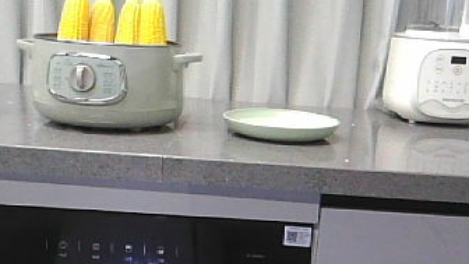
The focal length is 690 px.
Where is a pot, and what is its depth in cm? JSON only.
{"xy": [87, 84], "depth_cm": 102.7}
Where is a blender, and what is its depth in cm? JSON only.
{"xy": [440, 60], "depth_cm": 133.6}
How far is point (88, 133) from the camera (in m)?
1.07
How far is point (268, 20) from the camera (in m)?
1.52
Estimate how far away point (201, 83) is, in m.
1.57
